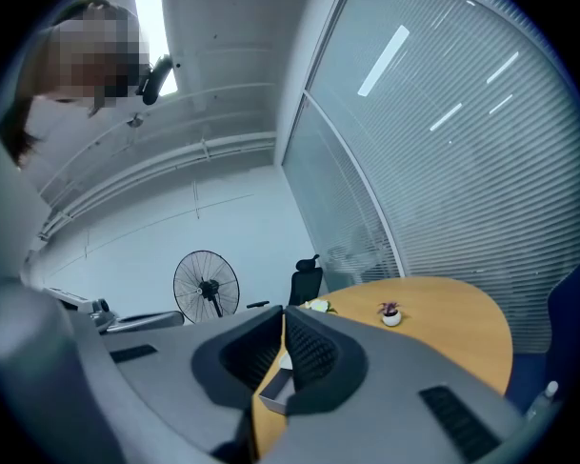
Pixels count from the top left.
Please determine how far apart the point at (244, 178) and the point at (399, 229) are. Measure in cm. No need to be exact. Roughly 209cm
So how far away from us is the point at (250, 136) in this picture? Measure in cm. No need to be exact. Roughly 172cm
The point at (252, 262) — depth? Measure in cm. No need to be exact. Roughly 177cm
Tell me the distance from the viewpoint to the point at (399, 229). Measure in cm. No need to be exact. Roughly 70cm
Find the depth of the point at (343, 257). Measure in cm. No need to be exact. Roughly 128cm
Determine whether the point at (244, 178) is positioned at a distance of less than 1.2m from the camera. No
